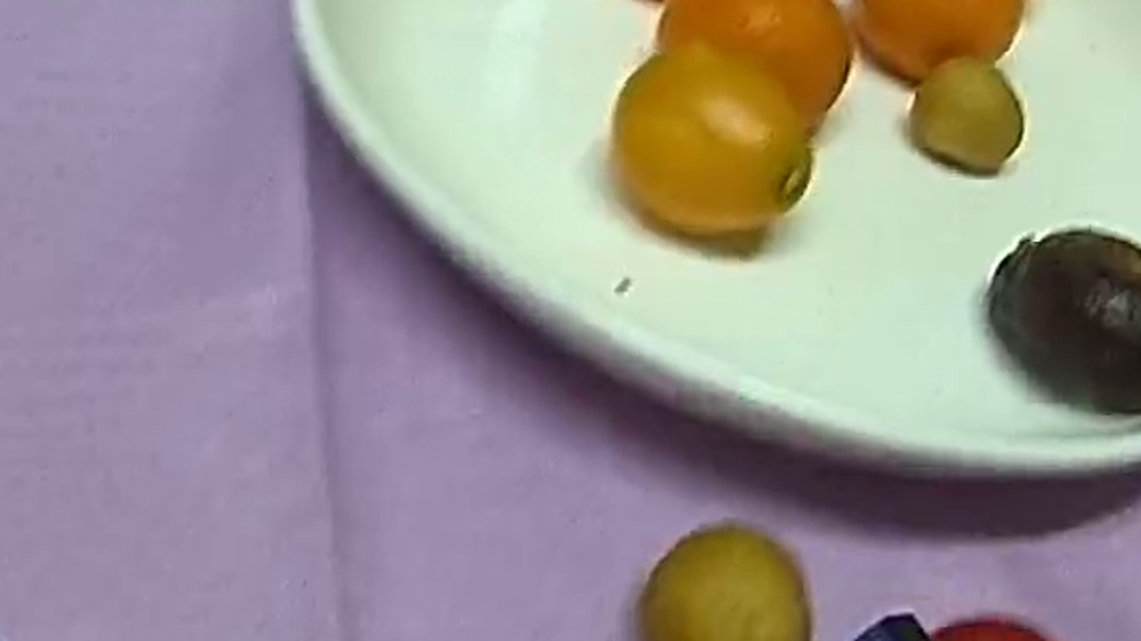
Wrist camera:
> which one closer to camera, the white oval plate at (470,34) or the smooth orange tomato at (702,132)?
The smooth orange tomato.
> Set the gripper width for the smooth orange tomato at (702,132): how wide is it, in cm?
3.9 centimeters.
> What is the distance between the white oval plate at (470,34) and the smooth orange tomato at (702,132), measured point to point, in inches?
3.2 inches.
